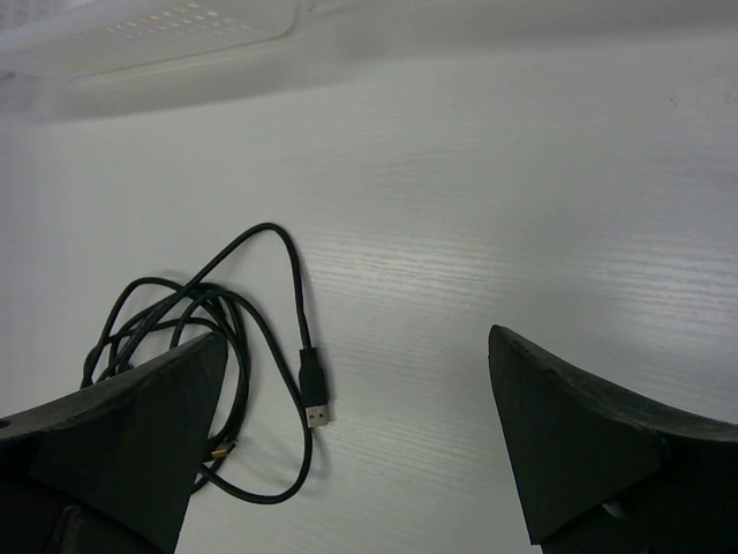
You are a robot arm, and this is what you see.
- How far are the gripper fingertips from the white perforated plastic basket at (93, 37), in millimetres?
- The white perforated plastic basket at (93, 37) is 264 mm away.
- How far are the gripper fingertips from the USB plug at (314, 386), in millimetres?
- The USB plug at (314, 386) is 142 mm away.
